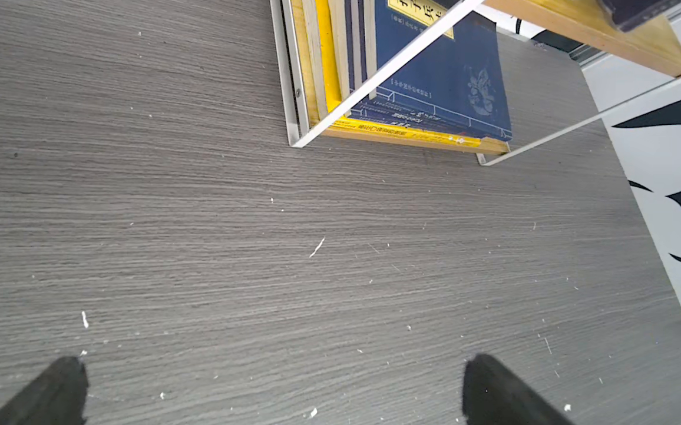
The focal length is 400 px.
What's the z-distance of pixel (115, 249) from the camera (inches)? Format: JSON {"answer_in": 10.0}
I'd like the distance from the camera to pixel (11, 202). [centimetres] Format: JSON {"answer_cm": 22.1}
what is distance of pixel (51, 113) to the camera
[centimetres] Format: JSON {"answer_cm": 24.5}
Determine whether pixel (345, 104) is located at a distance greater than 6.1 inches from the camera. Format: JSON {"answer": true}
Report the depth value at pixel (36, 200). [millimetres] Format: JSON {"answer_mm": 230}
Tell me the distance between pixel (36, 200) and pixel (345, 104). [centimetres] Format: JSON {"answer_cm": 22.4}
